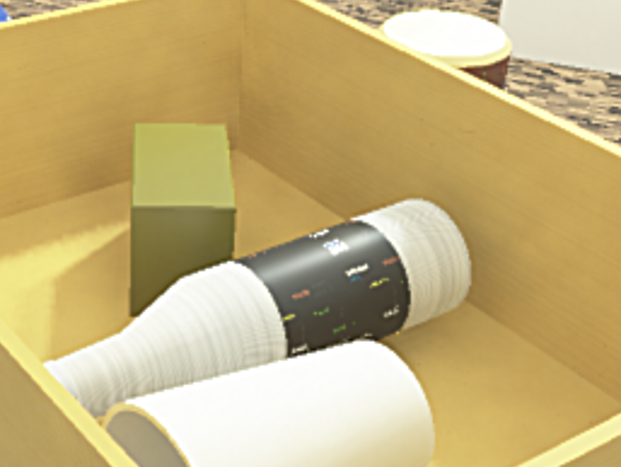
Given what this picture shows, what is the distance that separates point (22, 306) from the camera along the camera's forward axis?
2.058 ft

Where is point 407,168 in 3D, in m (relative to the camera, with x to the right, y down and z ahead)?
(0.051, -0.035, 0.676)

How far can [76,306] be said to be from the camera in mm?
632

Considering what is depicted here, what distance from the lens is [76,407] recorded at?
1.257 ft

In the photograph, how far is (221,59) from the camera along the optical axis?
75.5 cm

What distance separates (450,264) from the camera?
24.25 inches

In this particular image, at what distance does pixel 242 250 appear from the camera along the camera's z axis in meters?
0.693

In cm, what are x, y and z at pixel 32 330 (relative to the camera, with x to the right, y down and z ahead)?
(-13.9, 4.9, 61.0)

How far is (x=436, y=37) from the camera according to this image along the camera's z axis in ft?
2.289

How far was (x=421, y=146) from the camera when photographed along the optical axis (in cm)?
66.2

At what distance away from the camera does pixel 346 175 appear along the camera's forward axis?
0.718 m
